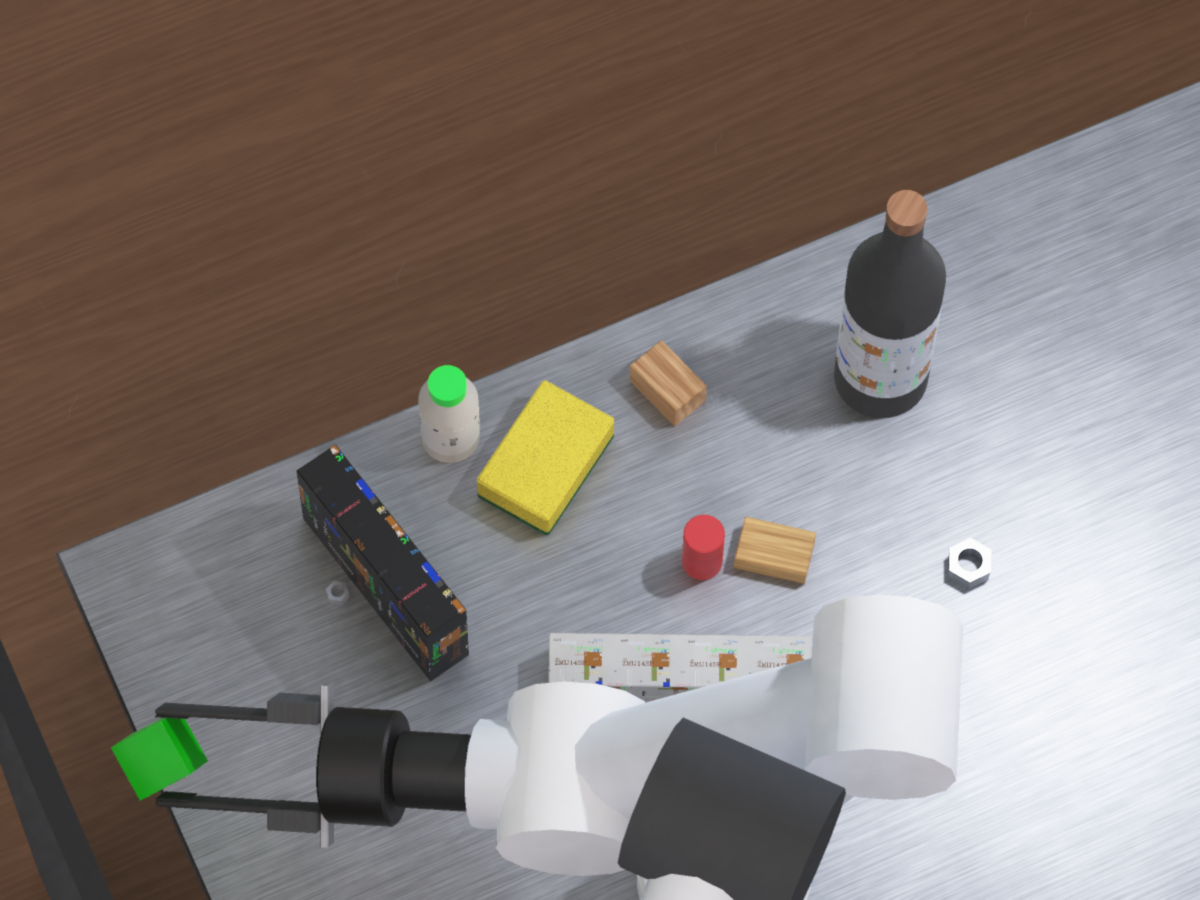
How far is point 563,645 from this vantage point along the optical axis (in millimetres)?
3456

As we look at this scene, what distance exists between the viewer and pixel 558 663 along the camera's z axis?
3.45m

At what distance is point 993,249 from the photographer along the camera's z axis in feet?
11.92

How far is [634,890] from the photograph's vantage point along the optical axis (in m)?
3.42

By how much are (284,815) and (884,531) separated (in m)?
0.59

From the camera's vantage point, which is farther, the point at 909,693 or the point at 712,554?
the point at 712,554

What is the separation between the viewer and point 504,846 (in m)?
3.16

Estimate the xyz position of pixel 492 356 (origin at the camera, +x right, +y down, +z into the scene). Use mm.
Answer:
(-105, -92, 4383)

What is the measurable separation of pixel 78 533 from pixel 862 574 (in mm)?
1059

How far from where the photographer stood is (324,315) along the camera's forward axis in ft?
14.44

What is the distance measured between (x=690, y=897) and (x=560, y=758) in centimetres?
44.1

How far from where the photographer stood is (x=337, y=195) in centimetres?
445.2

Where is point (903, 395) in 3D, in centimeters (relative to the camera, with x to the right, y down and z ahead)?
(24.1, -4.3, 354.0)

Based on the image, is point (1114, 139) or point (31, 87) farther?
point (31, 87)

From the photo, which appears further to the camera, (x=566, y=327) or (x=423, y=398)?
(x=566, y=327)

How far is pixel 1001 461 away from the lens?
355.9 cm

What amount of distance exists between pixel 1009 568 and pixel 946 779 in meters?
0.54
